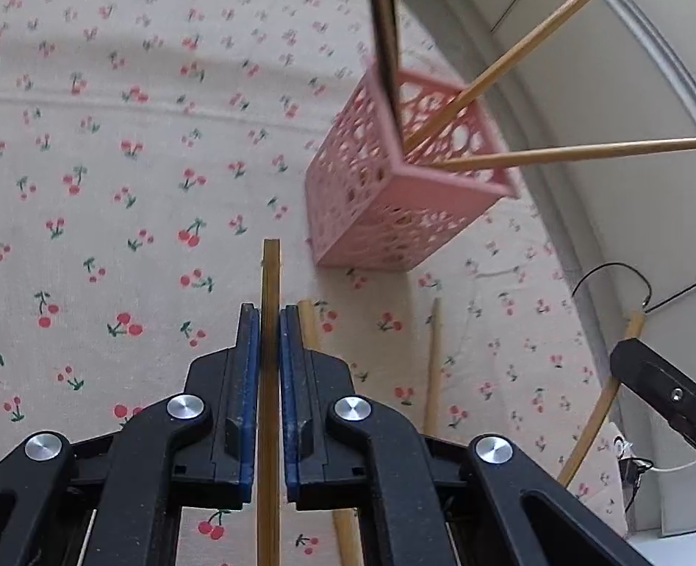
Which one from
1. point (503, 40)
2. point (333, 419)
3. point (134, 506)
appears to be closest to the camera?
point (134, 506)

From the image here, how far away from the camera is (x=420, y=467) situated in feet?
0.24

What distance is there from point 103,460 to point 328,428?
43 mm

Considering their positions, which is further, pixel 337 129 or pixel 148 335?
pixel 337 129

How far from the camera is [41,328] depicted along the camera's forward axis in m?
0.18

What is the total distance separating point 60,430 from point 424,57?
429 mm

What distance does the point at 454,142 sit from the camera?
0.839 ft

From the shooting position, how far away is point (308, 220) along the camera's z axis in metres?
0.28

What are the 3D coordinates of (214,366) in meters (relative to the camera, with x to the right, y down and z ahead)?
(-0.029, 0.019, 0.097)

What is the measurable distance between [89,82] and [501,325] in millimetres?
334

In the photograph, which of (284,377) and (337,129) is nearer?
(284,377)

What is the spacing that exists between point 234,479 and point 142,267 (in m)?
0.18

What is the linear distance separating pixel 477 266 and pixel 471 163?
0.12 meters

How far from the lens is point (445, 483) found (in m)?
0.08

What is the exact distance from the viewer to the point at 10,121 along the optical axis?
0.21 metres

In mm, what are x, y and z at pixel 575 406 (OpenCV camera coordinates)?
(185, 104, 325)

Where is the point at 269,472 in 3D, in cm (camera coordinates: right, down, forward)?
(-2.0, 5.5, 12.1)

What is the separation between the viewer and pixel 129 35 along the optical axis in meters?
0.26

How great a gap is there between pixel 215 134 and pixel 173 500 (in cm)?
25.1

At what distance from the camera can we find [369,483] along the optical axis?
7.2cm

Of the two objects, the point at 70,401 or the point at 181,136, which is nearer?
the point at 70,401

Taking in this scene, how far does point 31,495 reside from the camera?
5.2 centimetres

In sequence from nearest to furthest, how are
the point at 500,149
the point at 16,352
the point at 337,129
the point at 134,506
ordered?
the point at 134,506, the point at 16,352, the point at 500,149, the point at 337,129
